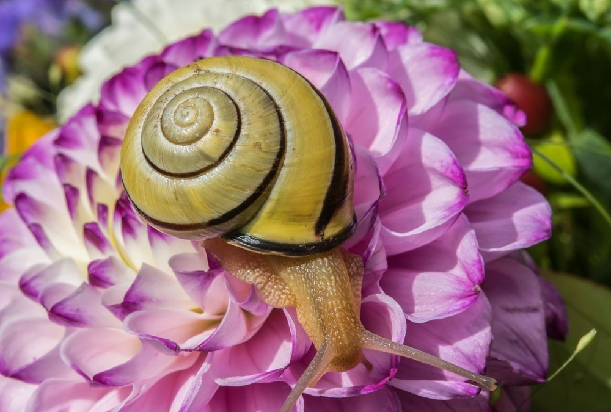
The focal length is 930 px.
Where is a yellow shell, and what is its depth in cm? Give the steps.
Pixel: (240, 159)
Opposite edges: (130, 122), (352, 197)
Size in pixels = √((352 − 130)² + (197 − 122)²) = 234 px
True size ≈ 2.1 cm
Distance from the camera = focal length × true size / size in pixels = 930 × 2.1 / 234 = 8.3 cm
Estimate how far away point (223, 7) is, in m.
0.129
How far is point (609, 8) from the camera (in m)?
0.104
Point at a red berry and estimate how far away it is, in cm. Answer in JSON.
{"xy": [528, 101], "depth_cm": 11.5}
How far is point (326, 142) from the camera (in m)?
0.081
